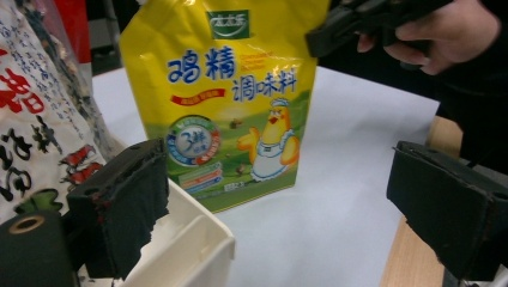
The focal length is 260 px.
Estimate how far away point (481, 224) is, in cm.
6.2
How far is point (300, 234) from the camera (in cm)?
23.2
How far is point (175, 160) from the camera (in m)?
0.205
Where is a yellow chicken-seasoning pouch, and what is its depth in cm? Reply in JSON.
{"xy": [233, 78], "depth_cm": 19.1}
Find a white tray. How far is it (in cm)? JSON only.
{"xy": [198, 251], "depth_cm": 18.8}
